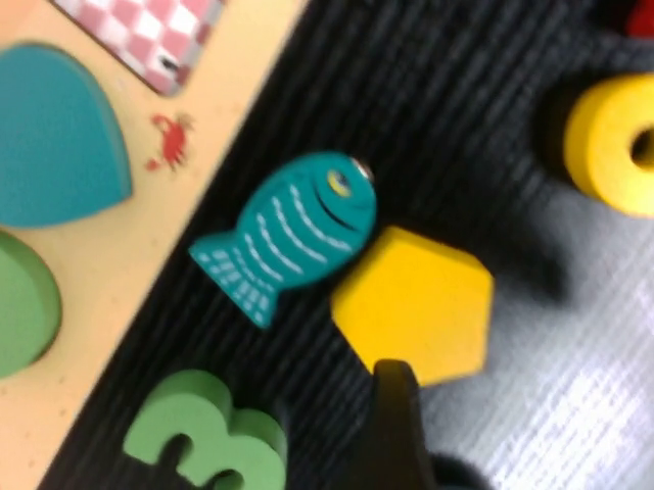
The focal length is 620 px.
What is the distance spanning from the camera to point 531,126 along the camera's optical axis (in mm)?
138

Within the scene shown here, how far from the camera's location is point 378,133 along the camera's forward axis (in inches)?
5.44

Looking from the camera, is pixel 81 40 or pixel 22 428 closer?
pixel 81 40

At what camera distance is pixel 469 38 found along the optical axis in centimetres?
13.3

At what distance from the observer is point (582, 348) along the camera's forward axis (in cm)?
15.2

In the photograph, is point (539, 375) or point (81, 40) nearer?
point (81, 40)

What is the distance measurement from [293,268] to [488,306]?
0.048 meters

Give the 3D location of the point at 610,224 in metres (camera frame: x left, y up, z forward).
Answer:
(-0.065, 0.006, 0.144)

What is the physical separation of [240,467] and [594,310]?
0.303 ft

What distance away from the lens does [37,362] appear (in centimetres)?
14.8

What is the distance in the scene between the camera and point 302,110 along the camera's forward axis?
0.136 meters

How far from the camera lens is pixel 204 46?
12.8 centimetres

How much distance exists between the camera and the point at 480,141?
139 millimetres

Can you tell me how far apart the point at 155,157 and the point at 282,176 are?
27 millimetres

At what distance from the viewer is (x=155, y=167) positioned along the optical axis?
0.439ft

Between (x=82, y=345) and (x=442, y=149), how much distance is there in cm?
9.4

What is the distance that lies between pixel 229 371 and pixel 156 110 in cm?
6.4

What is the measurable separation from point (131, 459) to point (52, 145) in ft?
0.267

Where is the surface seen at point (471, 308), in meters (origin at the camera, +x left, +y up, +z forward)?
(-0.032, -0.013, 0.138)

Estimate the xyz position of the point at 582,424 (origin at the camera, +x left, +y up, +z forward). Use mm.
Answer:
(-63, -44, 157)
